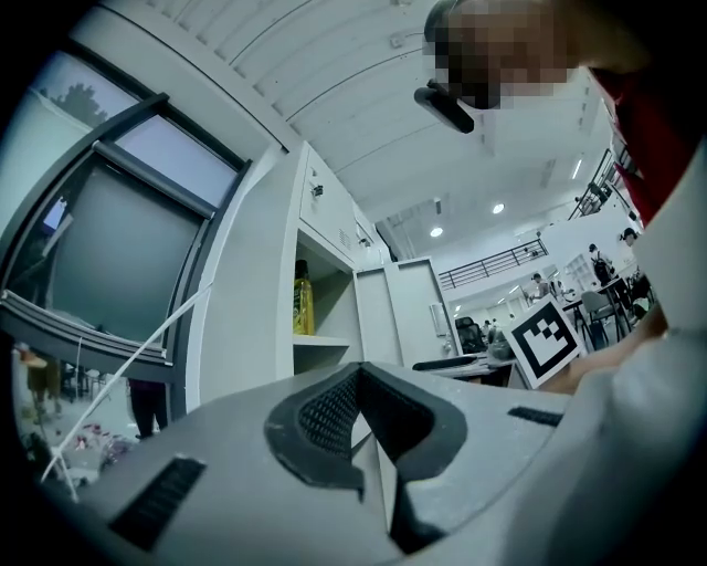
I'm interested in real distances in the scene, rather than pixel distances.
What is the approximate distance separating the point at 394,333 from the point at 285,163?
695mm

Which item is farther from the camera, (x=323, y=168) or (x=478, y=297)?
(x=478, y=297)

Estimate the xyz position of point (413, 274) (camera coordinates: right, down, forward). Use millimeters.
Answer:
(185, -21, 511)

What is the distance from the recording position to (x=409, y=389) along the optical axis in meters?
0.07

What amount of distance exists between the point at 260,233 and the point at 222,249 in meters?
0.34

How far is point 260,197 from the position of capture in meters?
0.51

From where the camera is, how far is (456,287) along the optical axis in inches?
235.53

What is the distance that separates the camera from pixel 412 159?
162.9 cm

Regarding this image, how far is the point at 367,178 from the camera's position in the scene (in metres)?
1.83

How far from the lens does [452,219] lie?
514.3 centimetres

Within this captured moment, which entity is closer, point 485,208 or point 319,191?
point 319,191

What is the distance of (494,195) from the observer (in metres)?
4.12

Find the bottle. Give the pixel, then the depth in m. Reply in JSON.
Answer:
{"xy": [302, 302], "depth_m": 0.390}

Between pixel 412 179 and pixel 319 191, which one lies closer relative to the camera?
pixel 319 191

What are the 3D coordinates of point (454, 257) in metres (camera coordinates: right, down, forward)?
(4.021, -0.991, 6.148)

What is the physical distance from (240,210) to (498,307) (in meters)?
7.56

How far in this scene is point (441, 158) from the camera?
1.59 metres

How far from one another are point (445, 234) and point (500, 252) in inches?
93.22
